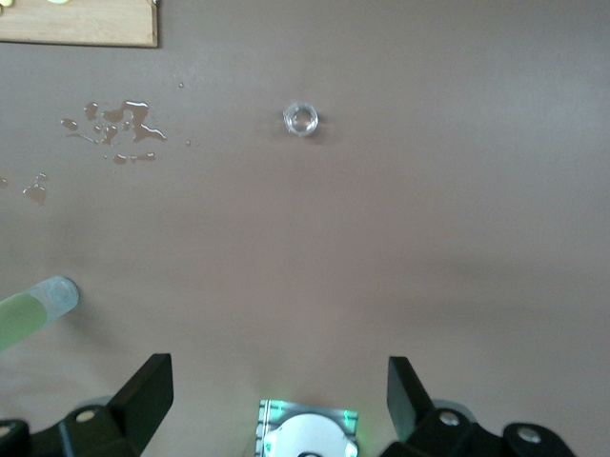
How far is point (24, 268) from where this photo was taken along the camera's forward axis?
700 millimetres

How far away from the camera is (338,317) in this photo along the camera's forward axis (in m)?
0.68

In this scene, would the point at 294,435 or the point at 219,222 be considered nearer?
the point at 219,222

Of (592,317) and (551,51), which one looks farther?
(592,317)

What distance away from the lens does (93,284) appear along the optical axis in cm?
69.9

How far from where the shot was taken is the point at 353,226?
63.9 cm

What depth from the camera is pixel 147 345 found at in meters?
0.72

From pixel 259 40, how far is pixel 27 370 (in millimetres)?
795

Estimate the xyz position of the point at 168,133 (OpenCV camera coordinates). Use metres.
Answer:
(-0.236, -0.164, 0.623)

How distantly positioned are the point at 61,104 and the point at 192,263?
34.9 cm

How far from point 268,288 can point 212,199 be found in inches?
7.49

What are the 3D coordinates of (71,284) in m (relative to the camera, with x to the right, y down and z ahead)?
(-0.449, 0.103, 0.697)

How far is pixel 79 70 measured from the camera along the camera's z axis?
0.61m

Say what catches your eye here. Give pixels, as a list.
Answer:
- glass [300,118]

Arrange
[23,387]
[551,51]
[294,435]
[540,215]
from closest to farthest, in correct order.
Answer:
[551,51] → [540,215] → [294,435] → [23,387]

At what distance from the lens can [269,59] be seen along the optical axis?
0.58 meters

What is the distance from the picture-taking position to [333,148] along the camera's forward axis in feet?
2.00

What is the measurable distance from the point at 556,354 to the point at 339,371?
39.8cm
